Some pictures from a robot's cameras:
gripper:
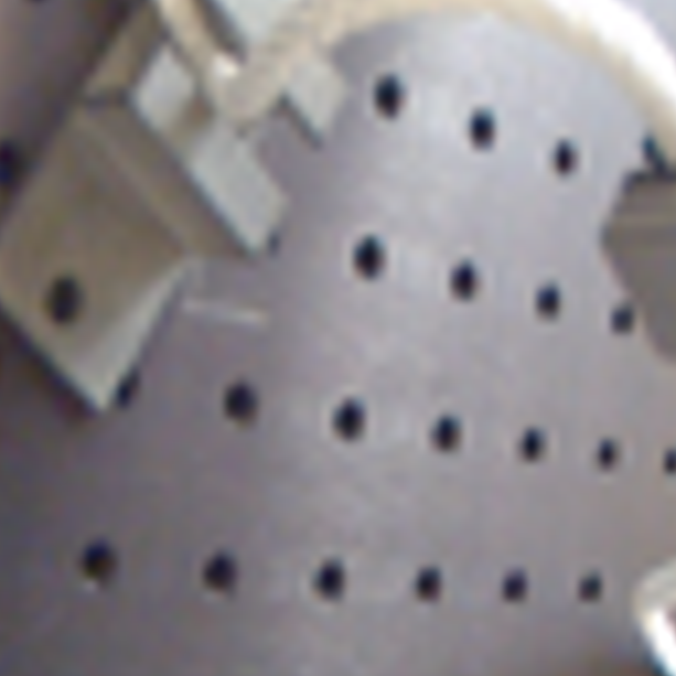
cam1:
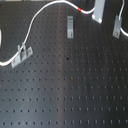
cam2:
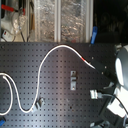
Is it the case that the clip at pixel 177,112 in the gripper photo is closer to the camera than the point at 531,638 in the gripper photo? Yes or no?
Yes
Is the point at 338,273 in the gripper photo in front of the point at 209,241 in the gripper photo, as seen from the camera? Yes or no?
No
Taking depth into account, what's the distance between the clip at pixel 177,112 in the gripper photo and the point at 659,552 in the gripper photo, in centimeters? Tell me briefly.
approx 16.6 cm
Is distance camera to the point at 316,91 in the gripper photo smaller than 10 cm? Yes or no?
No
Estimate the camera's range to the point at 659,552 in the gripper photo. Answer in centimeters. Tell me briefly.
About 27.8 cm.
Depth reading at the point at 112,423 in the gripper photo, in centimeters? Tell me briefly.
Close to 19.8 cm.
